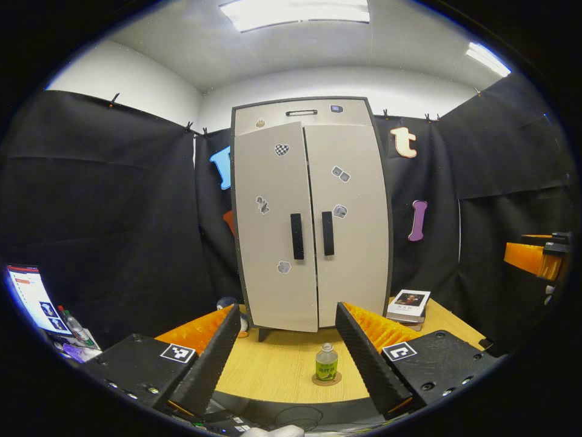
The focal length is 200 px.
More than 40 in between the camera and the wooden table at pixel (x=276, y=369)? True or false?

False

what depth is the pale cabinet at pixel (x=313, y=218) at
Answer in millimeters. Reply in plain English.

Along the camera's viewing axis, the pale cabinet at pixel (x=313, y=218) is 537 mm out.

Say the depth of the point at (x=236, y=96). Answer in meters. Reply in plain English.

The camera sees the point at (x=236, y=96) at a depth of 1.595 m.

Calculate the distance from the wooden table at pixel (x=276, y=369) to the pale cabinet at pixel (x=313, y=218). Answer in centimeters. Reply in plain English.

The straight-line distance between the wooden table at pixel (x=276, y=369) and the pale cabinet at pixel (x=313, y=218) is 60.7 cm.

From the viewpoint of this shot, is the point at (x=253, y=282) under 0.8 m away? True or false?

True

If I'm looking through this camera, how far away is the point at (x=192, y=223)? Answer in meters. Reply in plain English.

From where the picture was taken, the point at (x=192, y=223) is about 1.232 m away.

